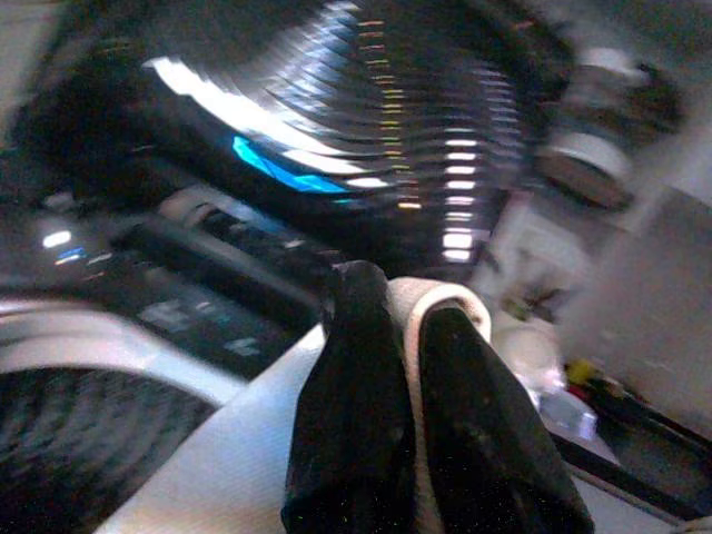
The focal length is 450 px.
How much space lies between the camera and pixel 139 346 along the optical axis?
39.7 cm

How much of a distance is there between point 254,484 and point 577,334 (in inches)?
35.51

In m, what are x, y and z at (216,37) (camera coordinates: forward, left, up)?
(0.424, 0.132, 0.212)

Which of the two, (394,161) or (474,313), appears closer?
(474,313)

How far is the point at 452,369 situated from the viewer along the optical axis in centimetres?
6.5

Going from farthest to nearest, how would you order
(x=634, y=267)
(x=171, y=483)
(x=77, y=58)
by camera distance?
(x=634, y=267) > (x=77, y=58) > (x=171, y=483)

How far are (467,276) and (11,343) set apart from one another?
43.4 cm

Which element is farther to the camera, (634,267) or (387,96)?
(634,267)

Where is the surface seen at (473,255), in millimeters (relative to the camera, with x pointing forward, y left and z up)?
(494, -128, 7)

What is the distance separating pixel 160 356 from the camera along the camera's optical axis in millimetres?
397

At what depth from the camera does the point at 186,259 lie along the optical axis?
404mm

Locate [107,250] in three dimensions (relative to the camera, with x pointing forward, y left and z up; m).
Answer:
(0.398, 0.221, 0.010)

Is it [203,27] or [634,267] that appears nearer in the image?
[203,27]

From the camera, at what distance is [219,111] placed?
42.5 cm

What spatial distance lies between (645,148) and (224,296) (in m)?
0.84

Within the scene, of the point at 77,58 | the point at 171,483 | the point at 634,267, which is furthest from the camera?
the point at 634,267

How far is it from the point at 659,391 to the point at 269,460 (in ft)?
3.31

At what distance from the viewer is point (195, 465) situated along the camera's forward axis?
0.249 ft

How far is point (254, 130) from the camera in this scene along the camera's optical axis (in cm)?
43.4

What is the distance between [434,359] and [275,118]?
0.41 metres

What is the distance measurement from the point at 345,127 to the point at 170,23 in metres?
0.18

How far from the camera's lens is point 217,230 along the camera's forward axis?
0.41 m

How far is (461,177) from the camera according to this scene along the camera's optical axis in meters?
0.47
